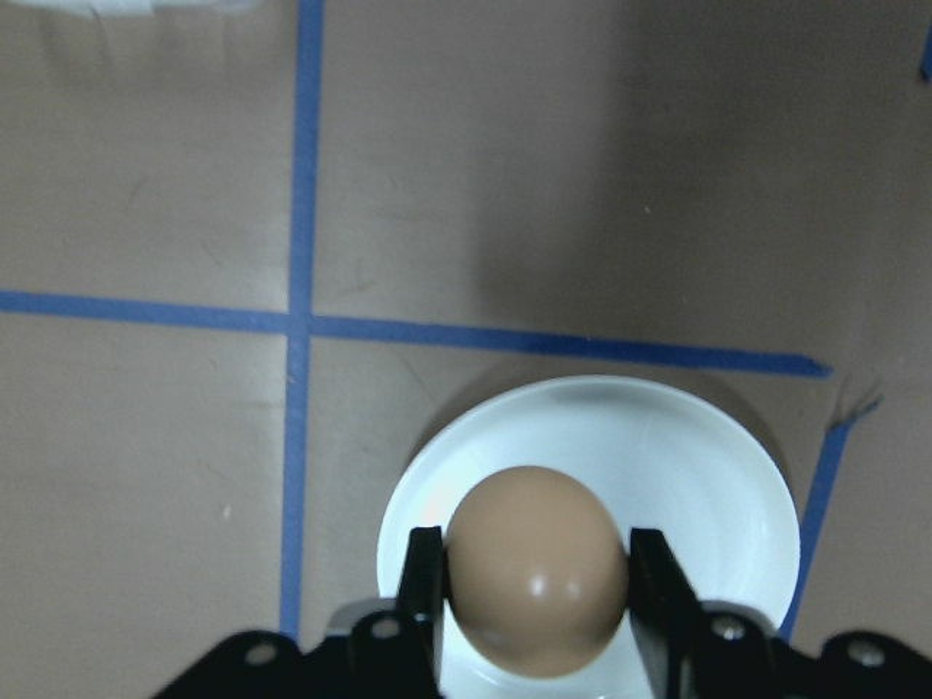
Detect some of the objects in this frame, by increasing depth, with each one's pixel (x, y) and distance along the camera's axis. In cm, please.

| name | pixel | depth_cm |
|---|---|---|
| blue tape | [296, 246] | 27.7 |
| blue tape | [342, 328] | 28.6 |
| blue tape | [12, 302] | 28.6 |
| white plate | [657, 456] | 29.0 |
| blue tape | [814, 516] | 30.3 |

